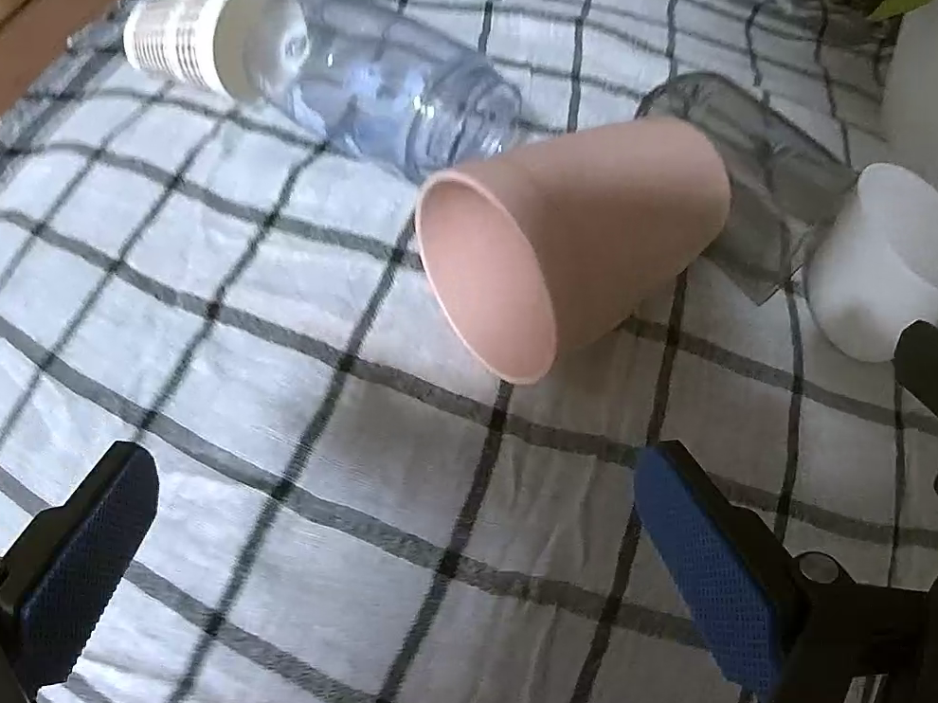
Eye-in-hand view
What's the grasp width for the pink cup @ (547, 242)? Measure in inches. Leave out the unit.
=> 2.5
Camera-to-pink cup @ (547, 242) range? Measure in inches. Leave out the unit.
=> 6.0
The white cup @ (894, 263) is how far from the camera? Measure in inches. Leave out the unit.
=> 6.0
